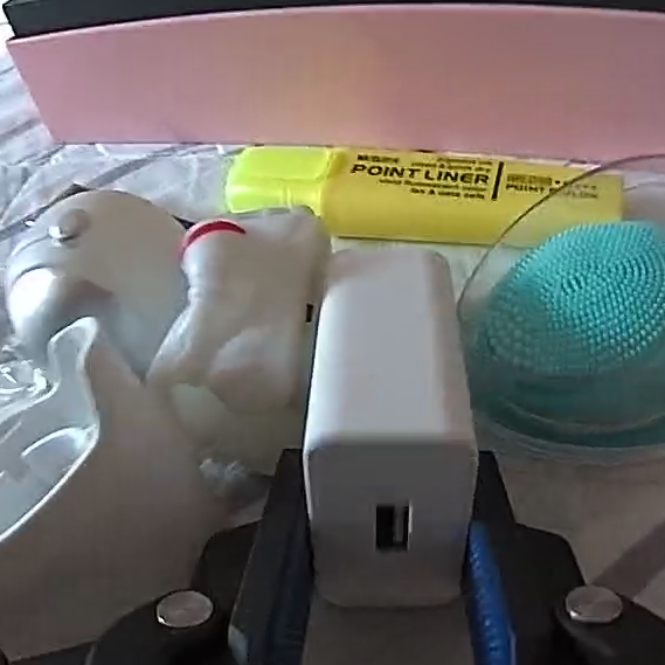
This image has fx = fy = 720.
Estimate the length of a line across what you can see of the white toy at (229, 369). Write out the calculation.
Real span ≈ 4.2 cm
Endpoints: (216, 457), (254, 213)
Span in pixels = √((254 − 216)² + (457 − 213)²) = 247 px
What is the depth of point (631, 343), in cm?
11.3
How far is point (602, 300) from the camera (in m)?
0.120
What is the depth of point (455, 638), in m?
0.109
